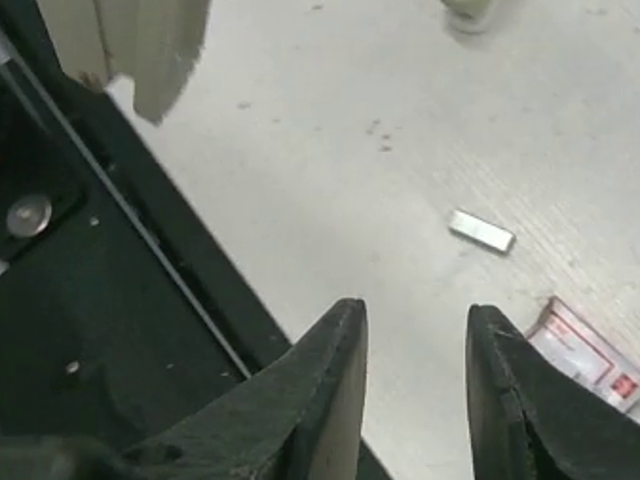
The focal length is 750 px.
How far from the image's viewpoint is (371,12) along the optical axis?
1.563 feet

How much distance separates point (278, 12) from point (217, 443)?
0.454m

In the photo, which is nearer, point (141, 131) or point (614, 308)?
point (614, 308)

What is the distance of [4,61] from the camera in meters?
0.564

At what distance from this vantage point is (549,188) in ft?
1.338

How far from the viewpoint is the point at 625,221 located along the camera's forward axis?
0.389m

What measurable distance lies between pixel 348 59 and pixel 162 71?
278 millimetres

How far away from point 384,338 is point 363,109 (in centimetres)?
14.2

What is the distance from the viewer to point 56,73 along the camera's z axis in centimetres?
54.8

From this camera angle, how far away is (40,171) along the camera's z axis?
0.516 metres

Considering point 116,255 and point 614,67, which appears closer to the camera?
point 614,67

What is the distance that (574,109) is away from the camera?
415 mm

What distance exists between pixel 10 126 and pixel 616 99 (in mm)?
392

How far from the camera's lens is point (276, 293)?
44.6 cm

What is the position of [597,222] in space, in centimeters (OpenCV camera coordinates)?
(15.2, -0.9, 39.4)

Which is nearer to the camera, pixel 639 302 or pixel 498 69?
pixel 639 302

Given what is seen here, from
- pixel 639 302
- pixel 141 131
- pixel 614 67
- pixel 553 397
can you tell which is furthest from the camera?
pixel 141 131

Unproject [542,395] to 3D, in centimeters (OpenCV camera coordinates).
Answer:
(2.8, 1.9, 9.1)

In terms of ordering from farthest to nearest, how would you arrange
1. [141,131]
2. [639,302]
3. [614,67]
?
[141,131], [614,67], [639,302]

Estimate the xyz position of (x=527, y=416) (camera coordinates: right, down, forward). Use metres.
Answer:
(0.024, 0.020, 0.085)

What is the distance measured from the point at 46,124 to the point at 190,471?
0.508 meters

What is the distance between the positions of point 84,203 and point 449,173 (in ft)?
0.779

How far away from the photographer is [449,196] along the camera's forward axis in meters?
0.427
